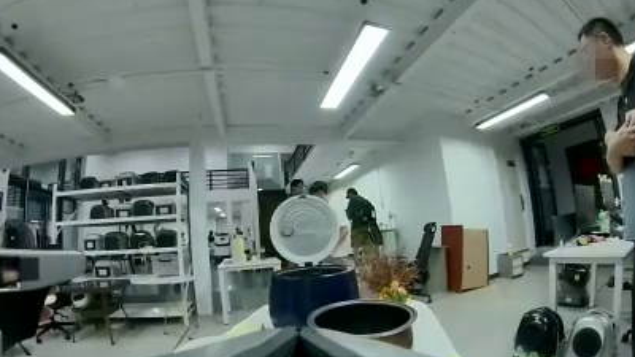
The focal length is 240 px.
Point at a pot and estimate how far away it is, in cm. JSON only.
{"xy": [300, 291], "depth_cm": 61.6}
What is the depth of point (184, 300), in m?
2.753
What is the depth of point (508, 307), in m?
2.181
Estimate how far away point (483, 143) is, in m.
3.607
